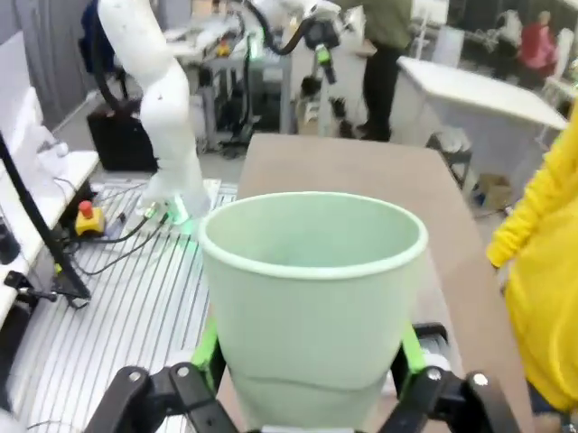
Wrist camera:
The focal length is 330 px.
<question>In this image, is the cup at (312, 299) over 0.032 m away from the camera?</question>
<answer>yes</answer>
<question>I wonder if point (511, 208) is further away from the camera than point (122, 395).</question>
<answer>yes</answer>
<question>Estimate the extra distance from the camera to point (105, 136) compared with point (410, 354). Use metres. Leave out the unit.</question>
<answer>1.92</answer>
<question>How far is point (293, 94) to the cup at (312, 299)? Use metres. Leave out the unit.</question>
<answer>2.83</answer>
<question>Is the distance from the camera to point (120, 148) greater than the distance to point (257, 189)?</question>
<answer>yes</answer>
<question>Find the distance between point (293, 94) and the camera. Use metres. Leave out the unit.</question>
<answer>2.66</answer>
